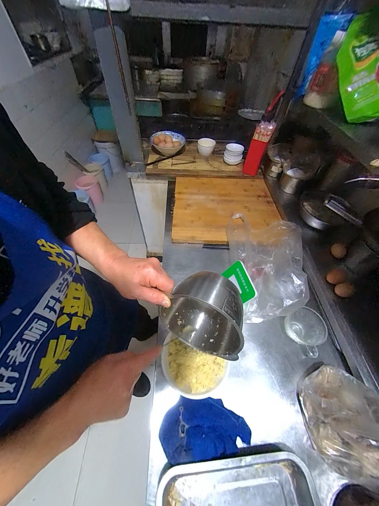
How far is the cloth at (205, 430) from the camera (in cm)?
39.7
